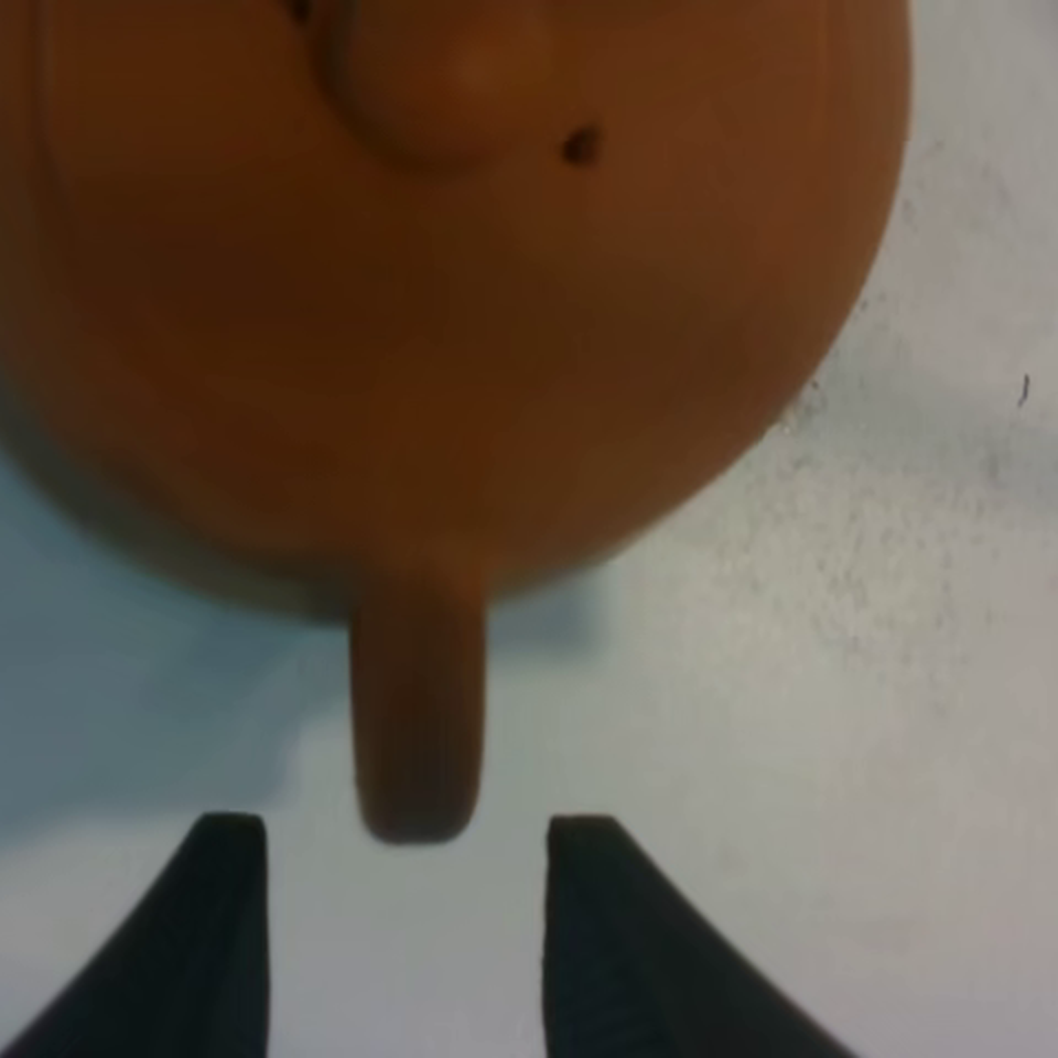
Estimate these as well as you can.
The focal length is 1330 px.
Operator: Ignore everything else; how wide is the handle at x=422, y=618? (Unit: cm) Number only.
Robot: 1.1
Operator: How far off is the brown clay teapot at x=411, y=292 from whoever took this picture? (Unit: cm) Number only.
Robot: 10.2
